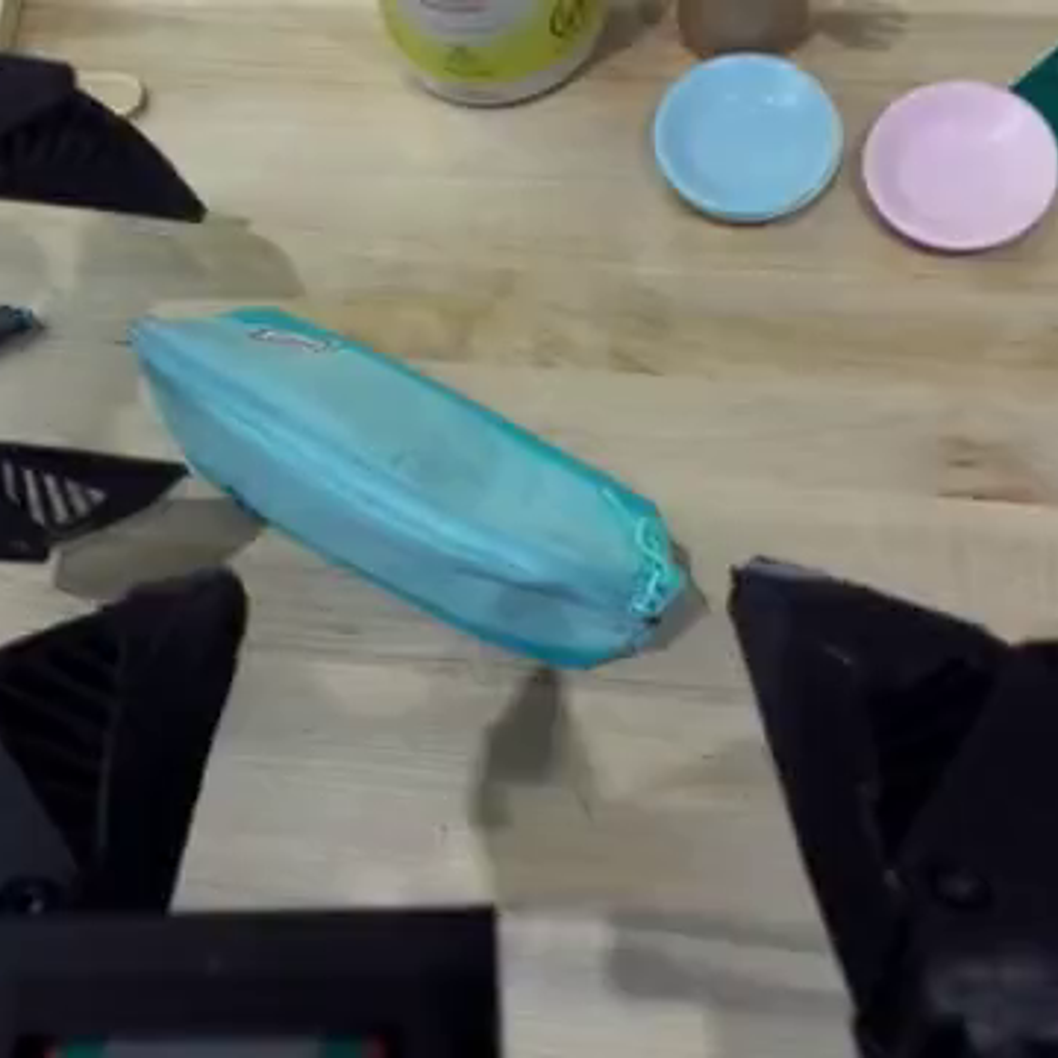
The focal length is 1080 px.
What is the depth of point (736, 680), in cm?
42.7
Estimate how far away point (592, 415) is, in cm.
46.1
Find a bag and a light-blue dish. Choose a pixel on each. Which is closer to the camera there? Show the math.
Bag: pixel (412, 486), depth ≈ 36.8 cm
Light-blue dish: pixel (745, 133), depth ≈ 47.3 cm
Depths: 36.8 < 47.3
Closer to the camera: bag
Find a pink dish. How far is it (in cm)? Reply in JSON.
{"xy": [959, 166], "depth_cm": 46.1}
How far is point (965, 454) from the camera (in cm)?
43.7
